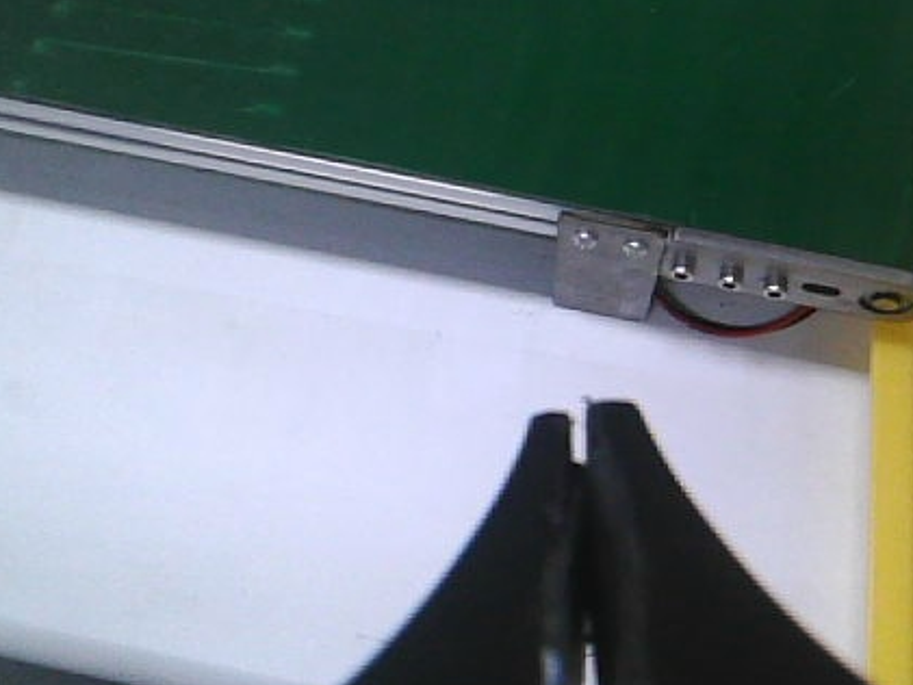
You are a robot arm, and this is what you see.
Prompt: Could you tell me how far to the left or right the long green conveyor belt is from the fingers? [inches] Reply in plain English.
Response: Should be 1.9 in left.

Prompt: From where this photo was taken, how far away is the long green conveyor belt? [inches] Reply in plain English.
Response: The depth is 13.7 in.

